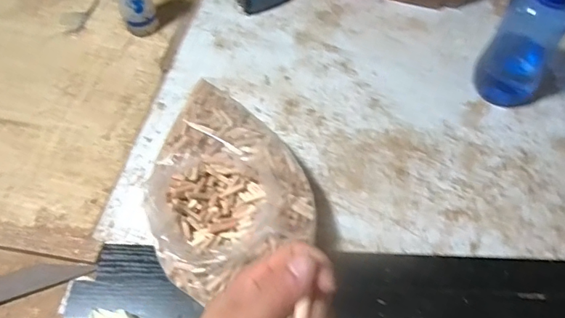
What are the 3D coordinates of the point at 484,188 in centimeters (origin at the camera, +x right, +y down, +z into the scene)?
(31.9, 4.7, 72.6)

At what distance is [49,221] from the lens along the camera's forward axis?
0.718 m

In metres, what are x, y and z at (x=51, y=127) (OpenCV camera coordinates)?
(-0.385, -0.049, 0.815)

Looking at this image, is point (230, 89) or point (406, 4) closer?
point (230, 89)

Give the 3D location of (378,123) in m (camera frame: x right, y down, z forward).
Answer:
(0.165, -0.059, 0.802)

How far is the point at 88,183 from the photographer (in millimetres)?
747

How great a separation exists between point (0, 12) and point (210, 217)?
63.9 cm

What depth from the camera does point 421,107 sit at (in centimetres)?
81.9

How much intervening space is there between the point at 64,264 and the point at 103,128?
244 millimetres

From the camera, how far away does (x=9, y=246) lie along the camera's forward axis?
2.227ft

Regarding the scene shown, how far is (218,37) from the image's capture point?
35.96 inches

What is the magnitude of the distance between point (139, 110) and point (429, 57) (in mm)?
534

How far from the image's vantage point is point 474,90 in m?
0.826

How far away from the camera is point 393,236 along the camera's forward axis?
0.693m

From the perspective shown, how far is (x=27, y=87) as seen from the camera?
85.1 cm

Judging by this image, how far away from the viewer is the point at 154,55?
0.887 metres

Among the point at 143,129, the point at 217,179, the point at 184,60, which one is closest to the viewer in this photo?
the point at 217,179

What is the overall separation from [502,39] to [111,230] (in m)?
0.679

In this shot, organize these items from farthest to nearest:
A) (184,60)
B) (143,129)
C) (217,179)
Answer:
(184,60)
(143,129)
(217,179)

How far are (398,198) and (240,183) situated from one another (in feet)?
0.811

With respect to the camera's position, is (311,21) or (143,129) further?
(311,21)

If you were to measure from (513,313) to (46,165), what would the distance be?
741mm

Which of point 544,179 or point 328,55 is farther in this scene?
point 328,55
